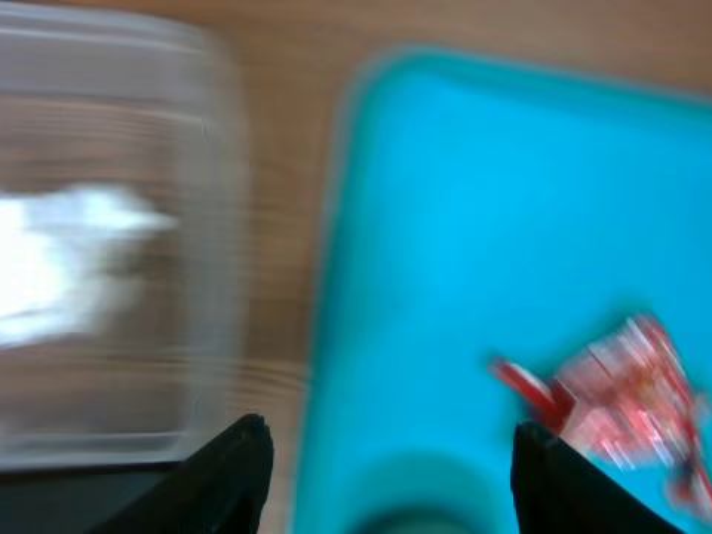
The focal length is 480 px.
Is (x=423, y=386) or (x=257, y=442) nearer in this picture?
(x=257, y=442)

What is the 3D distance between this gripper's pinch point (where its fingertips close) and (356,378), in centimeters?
21.9

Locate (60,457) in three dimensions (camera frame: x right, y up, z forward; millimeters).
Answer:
(-185, -120, 315)

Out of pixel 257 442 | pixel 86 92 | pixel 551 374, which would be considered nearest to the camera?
pixel 257 442

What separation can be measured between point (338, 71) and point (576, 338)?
0.23 metres

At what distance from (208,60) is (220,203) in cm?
8.4

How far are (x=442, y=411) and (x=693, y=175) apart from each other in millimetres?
227

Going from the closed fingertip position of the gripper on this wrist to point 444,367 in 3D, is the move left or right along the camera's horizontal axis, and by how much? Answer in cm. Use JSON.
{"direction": "right", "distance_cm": 5.1}

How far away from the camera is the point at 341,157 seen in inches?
11.62

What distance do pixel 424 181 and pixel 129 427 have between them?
9.52 inches

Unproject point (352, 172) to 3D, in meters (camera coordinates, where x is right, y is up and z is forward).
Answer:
(-0.002, 0.057, 0.296)

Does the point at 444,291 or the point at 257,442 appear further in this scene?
the point at 444,291

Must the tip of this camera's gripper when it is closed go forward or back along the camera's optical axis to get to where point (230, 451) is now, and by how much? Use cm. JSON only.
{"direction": "back", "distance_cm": 1.8}

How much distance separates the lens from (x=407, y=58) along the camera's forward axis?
0.947ft

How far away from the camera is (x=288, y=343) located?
0.31 meters

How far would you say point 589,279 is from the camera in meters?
0.30

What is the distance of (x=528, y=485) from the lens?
0.273ft

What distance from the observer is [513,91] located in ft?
0.95

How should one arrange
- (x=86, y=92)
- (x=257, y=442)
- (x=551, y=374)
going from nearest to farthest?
1. (x=257, y=442)
2. (x=86, y=92)
3. (x=551, y=374)

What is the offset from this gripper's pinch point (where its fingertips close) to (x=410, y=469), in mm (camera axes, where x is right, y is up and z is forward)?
(30, -101, 224)

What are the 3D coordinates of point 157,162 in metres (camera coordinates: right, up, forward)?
(-0.117, 0.062, 0.295)

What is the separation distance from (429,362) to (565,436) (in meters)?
0.10

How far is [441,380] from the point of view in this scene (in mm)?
312

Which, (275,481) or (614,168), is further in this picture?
(275,481)

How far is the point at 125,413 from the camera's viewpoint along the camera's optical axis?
1.026 ft

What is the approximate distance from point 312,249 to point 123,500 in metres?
0.20

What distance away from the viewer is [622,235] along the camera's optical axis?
30.2cm
